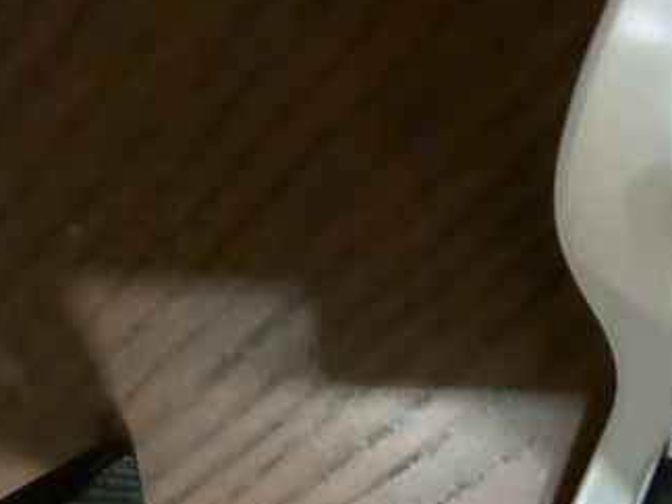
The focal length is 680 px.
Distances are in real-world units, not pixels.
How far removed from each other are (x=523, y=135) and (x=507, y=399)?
36mm

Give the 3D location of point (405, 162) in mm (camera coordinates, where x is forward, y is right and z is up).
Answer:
(75, 8, 10)

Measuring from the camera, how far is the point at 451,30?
6.8 cm

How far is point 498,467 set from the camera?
9.3 centimetres

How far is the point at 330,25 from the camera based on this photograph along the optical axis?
0.069 meters

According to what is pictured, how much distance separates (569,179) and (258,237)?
3.6 cm

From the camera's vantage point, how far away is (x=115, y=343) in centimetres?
8.9

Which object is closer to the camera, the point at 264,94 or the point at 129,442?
the point at 264,94

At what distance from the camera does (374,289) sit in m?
0.082

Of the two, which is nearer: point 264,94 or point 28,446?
point 264,94

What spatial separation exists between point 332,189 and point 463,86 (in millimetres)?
18

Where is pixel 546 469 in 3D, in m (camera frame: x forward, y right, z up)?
(0.093, 0.030, -0.031)

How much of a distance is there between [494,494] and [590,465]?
1.4 centimetres

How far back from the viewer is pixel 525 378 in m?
0.086

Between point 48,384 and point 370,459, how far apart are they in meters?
0.045

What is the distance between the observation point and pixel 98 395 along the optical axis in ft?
0.305

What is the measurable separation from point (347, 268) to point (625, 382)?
0.039 m

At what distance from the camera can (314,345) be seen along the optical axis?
87mm

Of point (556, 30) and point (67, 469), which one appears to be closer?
point (556, 30)

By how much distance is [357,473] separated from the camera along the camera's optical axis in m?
0.096

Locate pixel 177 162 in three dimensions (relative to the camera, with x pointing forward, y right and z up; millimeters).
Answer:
(77, -18, 10)
